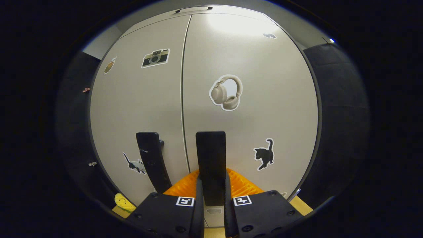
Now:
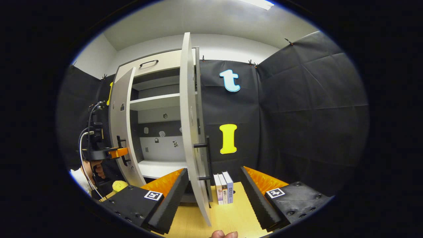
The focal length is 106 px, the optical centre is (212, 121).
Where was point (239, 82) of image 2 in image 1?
hidden
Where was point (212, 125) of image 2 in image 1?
hidden
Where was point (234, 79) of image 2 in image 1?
hidden
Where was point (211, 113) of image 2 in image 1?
hidden
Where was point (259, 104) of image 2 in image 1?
hidden
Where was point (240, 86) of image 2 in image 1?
hidden
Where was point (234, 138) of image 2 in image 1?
hidden
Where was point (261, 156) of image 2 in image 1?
hidden
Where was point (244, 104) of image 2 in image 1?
hidden
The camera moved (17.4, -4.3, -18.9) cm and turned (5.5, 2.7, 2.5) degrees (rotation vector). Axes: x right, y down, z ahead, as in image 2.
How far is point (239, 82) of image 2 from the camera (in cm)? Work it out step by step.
Same point in image 1: hidden, so can't triangulate
Estimated depth ≈ 101.9 cm
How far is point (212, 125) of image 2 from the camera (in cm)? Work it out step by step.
Same point in image 1: hidden, so can't triangulate
Estimated depth ≈ 96.4 cm
